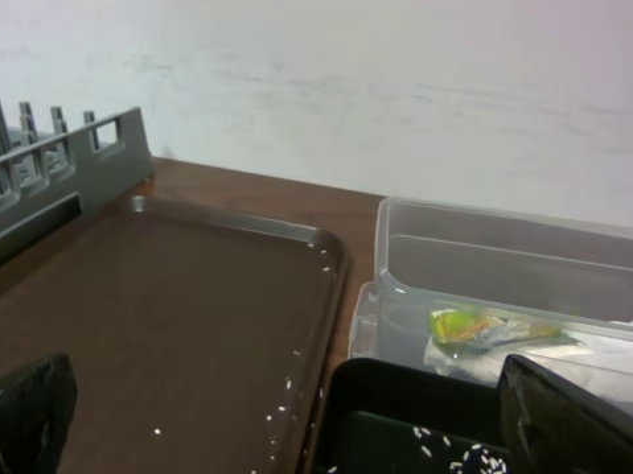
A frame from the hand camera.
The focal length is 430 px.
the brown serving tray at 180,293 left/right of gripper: left
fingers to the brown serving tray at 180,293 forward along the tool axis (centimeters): 26
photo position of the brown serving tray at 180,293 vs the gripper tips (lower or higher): higher
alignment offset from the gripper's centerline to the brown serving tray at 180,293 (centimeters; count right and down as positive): [-9, 14]
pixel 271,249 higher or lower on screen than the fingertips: higher
